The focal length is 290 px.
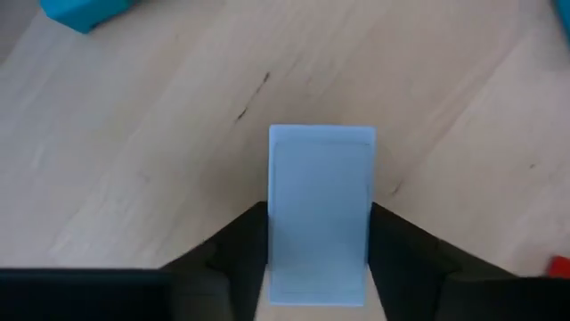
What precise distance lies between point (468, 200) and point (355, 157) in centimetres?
5.4

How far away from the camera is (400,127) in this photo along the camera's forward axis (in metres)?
0.105

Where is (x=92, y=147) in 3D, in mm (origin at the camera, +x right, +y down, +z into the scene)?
(-68, -6, 99)

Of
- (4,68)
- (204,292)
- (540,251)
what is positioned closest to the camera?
(204,292)

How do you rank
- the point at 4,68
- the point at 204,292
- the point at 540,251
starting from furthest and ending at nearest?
the point at 540,251 > the point at 4,68 > the point at 204,292

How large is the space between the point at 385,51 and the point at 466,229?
0.075 metres

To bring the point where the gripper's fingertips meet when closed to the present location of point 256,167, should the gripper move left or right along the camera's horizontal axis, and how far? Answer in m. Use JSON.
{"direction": "left", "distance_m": 0.021}

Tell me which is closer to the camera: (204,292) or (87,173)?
(204,292)

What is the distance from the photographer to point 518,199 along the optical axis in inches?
4.39

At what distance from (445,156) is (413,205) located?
22mm

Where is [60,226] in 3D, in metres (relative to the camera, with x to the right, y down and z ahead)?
(-0.082, 0.023, 0.102)

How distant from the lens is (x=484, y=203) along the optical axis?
11.1 cm

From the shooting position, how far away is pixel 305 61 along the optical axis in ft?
0.327

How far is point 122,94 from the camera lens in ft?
0.319

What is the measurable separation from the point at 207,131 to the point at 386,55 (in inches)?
2.68

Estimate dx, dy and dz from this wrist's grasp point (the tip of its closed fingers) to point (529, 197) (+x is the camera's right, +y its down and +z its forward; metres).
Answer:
(0.085, -0.006, 0.002)

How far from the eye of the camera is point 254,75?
99mm

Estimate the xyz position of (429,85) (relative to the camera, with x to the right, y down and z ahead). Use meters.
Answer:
(0.051, -0.028, 0.103)

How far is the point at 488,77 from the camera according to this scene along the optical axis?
104mm

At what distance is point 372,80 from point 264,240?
0.217 ft

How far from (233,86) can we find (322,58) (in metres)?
0.032

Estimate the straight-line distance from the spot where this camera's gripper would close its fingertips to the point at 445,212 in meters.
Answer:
0.051

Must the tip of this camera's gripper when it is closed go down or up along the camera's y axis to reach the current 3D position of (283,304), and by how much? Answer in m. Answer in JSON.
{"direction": "down", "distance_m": 0.028}

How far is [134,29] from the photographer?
9.5 centimetres

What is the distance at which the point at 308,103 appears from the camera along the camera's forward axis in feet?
0.334
